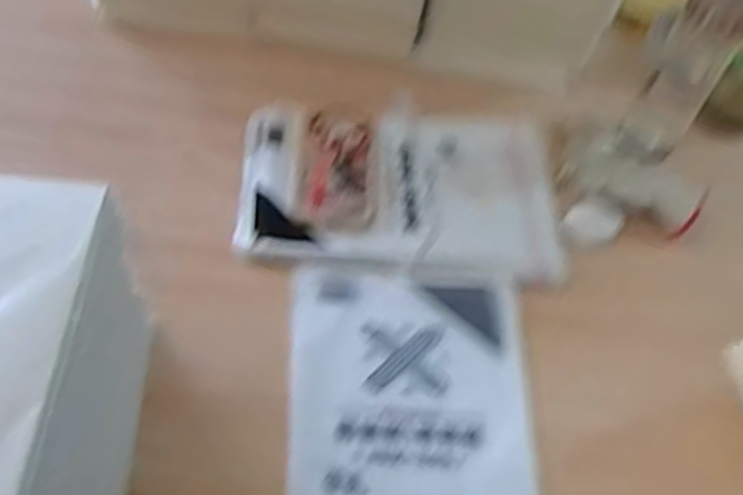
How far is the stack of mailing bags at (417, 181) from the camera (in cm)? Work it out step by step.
Endpoints: (242, 175), (555, 206)
Physical size ≈ 34.1 cm
Size in the image = √((555 − 242)² + (206 − 175)²) = 315 px
Focal length ≈ 760 px
Distance = focal length × physical size ÷ size in the image = 760 × 34.1 ÷ 315 = 82.3 cm
